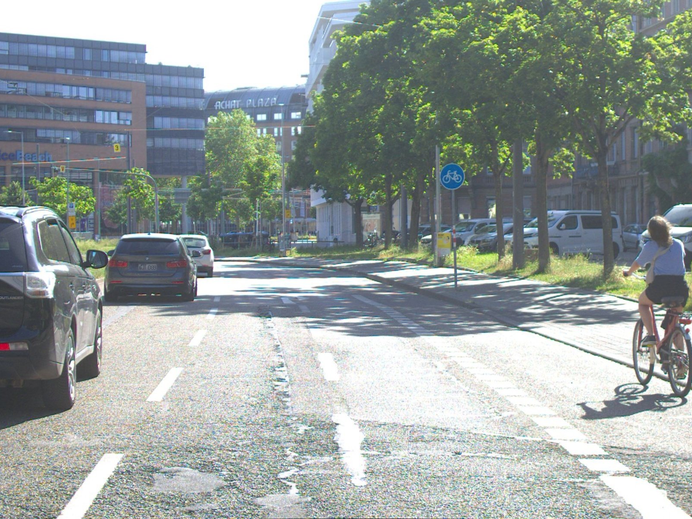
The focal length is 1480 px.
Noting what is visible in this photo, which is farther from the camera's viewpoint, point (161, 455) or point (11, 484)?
point (161, 455)

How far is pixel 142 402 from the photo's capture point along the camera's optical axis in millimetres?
12869

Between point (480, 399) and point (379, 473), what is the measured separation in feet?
13.6

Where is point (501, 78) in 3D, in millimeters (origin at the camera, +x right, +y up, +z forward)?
(3681, 4260, 34997)

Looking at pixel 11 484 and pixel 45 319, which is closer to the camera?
pixel 11 484

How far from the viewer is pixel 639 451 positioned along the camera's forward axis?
1049 cm

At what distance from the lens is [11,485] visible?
900 cm

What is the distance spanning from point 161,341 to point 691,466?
10.6 m

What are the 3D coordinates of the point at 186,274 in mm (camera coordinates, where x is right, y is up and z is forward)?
(-3138, -290, 29123)

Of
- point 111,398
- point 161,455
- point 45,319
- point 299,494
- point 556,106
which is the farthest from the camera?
point 556,106

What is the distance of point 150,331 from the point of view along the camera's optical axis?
21.2 meters

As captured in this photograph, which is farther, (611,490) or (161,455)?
(161,455)

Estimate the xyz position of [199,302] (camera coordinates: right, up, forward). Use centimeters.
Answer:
(-281, -81, 2832)

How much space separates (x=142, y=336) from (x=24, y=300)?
378 inches

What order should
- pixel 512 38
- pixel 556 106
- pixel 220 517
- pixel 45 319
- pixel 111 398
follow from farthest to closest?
1. pixel 556 106
2. pixel 512 38
3. pixel 111 398
4. pixel 45 319
5. pixel 220 517

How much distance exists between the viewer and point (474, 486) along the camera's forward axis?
9081 millimetres

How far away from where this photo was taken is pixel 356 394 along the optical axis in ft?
44.8

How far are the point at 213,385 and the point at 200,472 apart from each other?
15.6 feet

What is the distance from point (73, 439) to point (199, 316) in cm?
1363

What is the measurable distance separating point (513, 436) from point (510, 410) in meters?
1.48

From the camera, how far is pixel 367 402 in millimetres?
13043

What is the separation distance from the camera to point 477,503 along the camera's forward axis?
28.1 ft

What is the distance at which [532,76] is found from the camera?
103 feet
